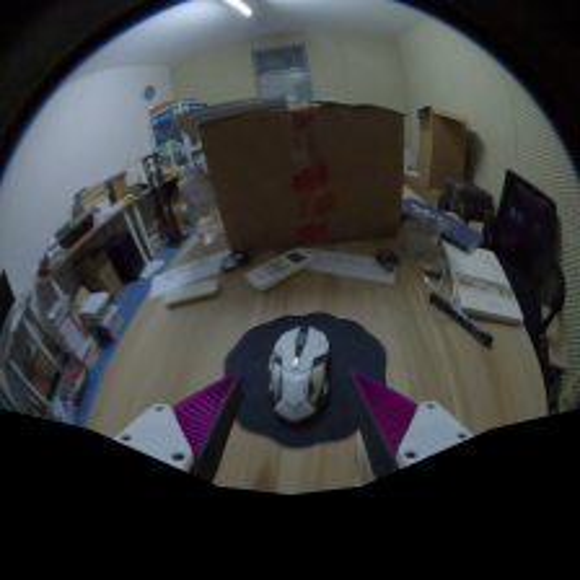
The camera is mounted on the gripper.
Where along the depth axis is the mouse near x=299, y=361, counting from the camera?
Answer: 25 cm
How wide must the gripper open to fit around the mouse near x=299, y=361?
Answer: 6 cm
